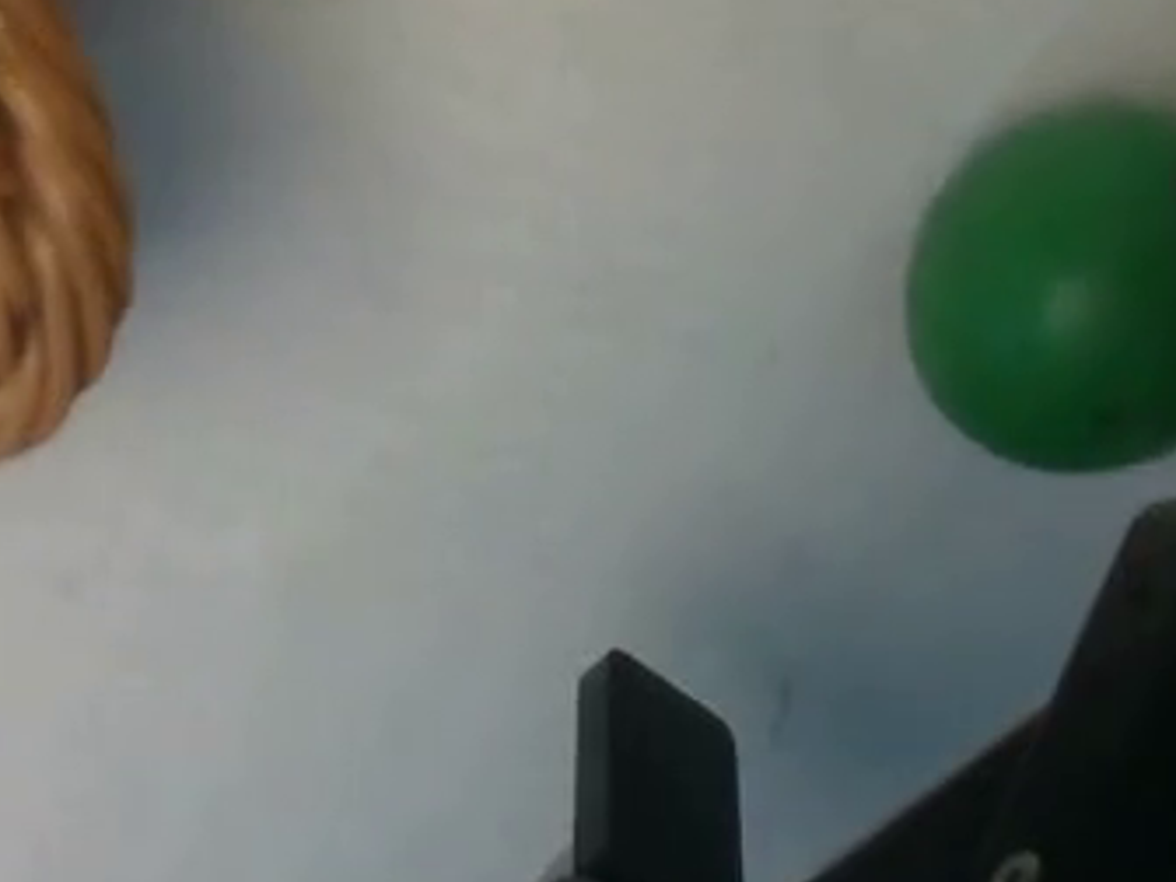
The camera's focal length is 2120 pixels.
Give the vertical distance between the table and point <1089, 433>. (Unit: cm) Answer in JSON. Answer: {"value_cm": 4.0}
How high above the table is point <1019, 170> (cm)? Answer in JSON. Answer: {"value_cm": 2.1}
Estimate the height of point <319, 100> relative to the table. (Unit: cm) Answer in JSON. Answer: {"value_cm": 0.0}
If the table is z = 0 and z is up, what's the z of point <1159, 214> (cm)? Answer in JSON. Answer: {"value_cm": 3.1}
